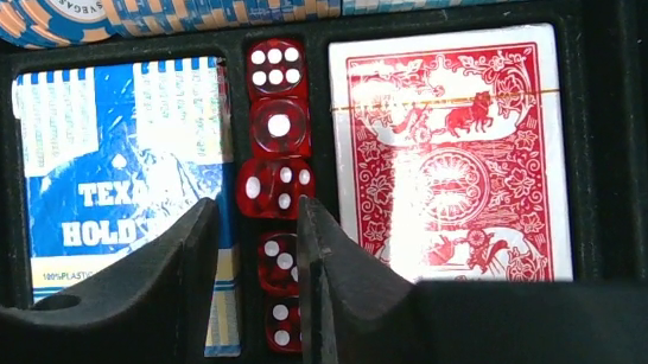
How far does the red card deck at (448, 154) sit from the gripper fingertips?
=> 5.8 centimeters
